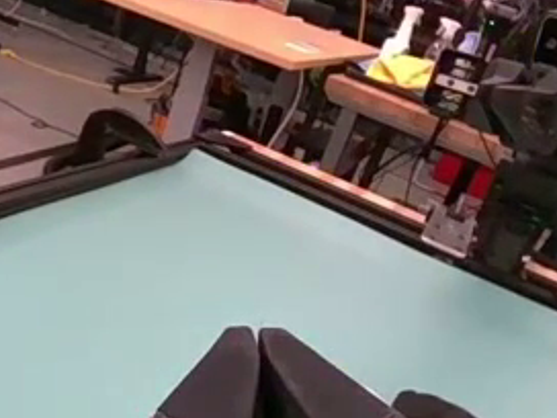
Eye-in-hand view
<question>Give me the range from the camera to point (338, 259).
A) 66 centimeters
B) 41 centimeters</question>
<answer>A</answer>
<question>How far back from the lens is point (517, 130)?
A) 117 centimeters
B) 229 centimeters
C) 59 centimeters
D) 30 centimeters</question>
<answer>C</answer>
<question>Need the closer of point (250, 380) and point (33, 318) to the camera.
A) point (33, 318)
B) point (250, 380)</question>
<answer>B</answer>
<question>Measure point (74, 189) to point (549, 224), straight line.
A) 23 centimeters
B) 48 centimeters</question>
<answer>B</answer>
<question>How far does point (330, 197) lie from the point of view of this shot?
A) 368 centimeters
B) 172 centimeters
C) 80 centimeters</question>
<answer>C</answer>
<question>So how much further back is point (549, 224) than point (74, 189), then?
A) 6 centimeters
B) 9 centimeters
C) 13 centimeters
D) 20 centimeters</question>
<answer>C</answer>
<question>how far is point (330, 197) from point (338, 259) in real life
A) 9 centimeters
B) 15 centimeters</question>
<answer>B</answer>
